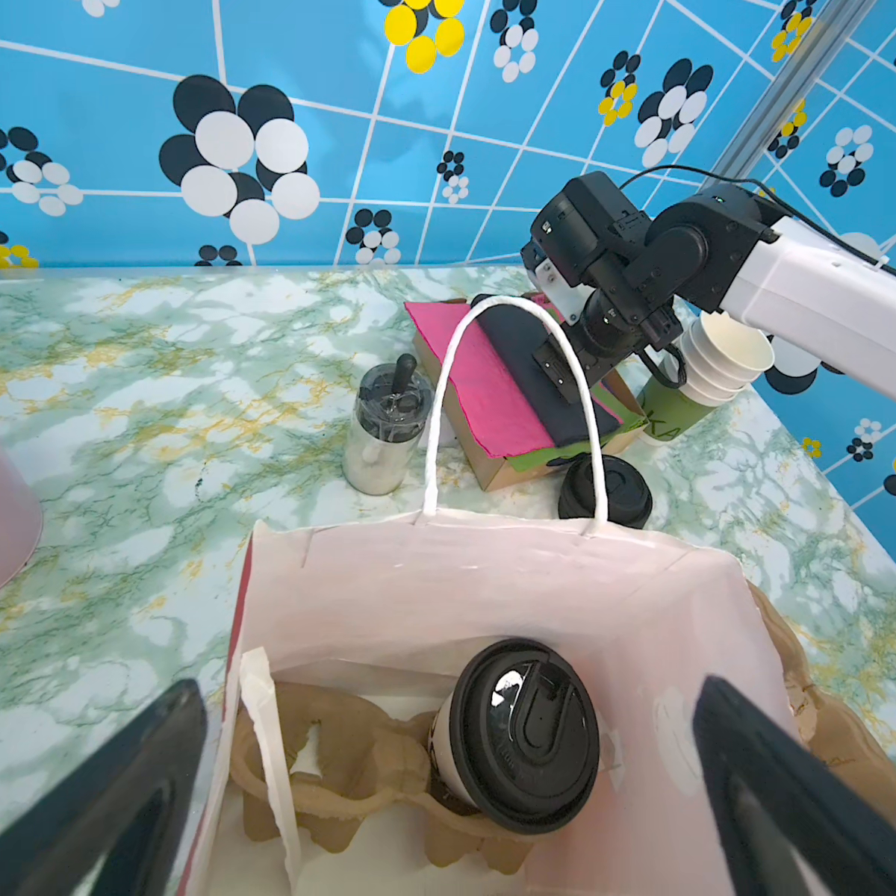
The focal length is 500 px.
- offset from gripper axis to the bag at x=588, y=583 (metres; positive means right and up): [+0.073, -0.094]
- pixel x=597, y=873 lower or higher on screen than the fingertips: lower
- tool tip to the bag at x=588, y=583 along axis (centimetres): 12.6
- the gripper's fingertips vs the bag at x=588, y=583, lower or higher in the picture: lower
